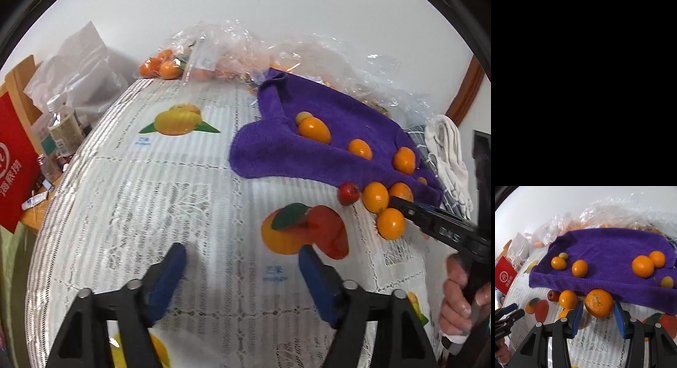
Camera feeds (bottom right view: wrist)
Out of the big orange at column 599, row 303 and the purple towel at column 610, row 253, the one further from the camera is the purple towel.
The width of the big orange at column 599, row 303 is 0.040 metres.
